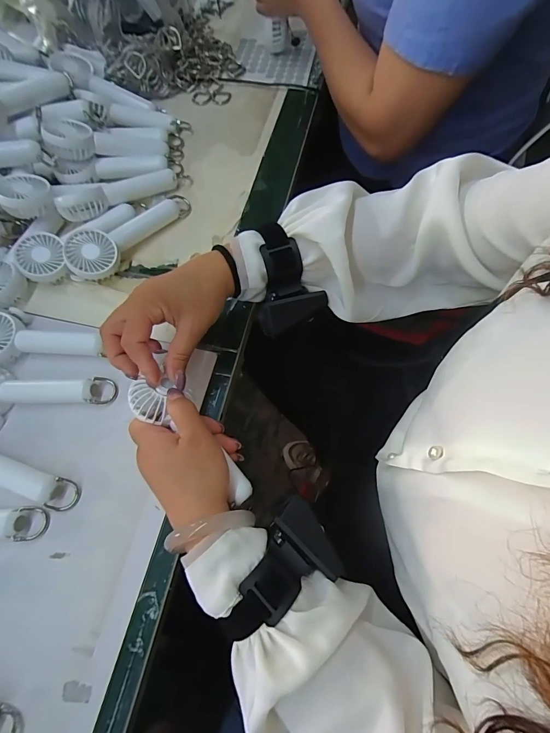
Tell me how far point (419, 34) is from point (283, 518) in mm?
474

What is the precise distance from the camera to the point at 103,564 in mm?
309

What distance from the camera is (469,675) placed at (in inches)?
6.27

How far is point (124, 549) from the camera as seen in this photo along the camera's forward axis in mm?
314

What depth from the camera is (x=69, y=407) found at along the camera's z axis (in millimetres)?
358

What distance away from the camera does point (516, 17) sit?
1.030 ft

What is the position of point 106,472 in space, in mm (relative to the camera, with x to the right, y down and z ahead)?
(-165, 104, 337)

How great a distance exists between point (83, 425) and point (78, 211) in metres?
0.259

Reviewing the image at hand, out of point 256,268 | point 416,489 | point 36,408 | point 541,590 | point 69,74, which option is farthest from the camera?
point 69,74

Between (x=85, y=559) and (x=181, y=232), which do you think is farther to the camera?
(x=181, y=232)

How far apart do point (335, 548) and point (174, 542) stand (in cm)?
13.1

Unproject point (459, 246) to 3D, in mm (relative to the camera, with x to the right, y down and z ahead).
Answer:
(158, -103, 292)

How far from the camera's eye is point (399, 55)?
360 millimetres

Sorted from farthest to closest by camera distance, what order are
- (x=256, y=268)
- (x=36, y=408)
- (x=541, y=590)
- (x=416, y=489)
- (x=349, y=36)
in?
(x=349, y=36)
(x=36, y=408)
(x=256, y=268)
(x=416, y=489)
(x=541, y=590)

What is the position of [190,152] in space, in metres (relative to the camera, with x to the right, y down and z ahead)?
(-0.121, -0.306, 0.490)

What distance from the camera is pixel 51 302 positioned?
413 mm

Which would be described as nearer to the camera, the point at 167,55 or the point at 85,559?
the point at 85,559

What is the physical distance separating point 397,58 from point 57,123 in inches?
16.18

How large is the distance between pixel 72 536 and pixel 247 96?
0.632 m

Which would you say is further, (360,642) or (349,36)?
(349,36)

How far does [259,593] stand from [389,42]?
21.05 inches

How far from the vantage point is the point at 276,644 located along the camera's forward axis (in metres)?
0.225

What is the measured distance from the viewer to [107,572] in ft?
1.007
